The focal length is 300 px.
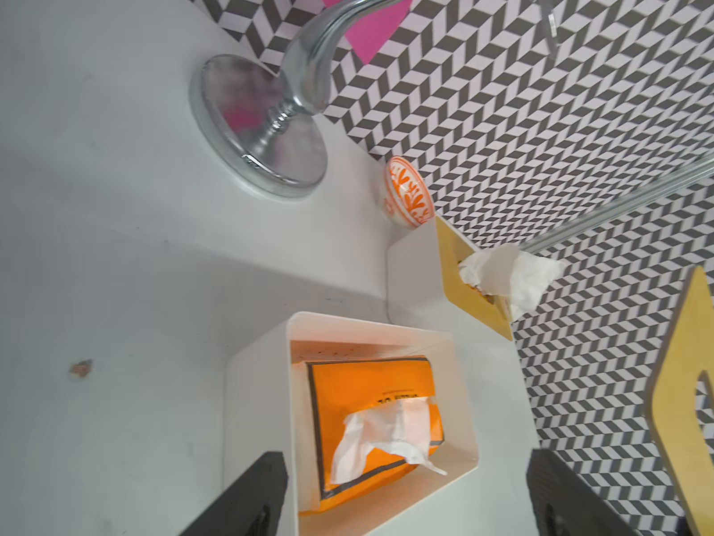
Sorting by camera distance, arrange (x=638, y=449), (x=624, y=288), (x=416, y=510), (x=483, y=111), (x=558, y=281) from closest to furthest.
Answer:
1. (x=416, y=510)
2. (x=483, y=111)
3. (x=638, y=449)
4. (x=624, y=288)
5. (x=558, y=281)

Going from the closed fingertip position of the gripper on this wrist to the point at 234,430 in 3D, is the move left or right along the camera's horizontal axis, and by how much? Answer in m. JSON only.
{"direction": "left", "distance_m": 0.100}

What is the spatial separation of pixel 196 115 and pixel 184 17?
13.0cm

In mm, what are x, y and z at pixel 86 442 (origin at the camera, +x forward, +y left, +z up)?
(188, 154, -94)

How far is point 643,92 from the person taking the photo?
0.46m

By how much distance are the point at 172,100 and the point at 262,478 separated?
13.58 inches

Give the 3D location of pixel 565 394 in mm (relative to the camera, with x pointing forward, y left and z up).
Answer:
(691, -533, -302)

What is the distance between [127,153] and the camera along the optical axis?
271 mm

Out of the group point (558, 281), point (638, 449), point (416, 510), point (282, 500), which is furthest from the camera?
point (558, 281)

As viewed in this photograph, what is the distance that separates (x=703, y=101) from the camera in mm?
473

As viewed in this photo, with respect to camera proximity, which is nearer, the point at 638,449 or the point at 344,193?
the point at 344,193

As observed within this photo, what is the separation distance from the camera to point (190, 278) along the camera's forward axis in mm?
263

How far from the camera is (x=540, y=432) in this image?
27.93 inches

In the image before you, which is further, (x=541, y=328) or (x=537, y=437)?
(x=541, y=328)

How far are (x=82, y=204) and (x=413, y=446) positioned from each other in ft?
0.96

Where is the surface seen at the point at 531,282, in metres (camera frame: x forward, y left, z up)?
(0.383, -0.239, -0.018)

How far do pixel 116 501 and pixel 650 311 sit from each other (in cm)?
92.2

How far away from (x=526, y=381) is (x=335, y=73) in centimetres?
80.3

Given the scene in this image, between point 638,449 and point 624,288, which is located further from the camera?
point 624,288

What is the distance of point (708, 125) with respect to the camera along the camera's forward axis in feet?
1.68

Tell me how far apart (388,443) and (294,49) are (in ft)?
1.09

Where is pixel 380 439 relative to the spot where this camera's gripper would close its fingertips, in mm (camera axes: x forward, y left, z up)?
(135, -7, -69)

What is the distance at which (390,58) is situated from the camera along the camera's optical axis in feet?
1.38

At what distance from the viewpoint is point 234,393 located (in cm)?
23.4

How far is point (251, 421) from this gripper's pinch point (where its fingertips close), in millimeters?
147

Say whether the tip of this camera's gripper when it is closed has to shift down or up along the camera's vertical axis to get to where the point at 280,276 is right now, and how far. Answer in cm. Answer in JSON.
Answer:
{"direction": "up", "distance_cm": 4.6}

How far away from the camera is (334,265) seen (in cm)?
39.2
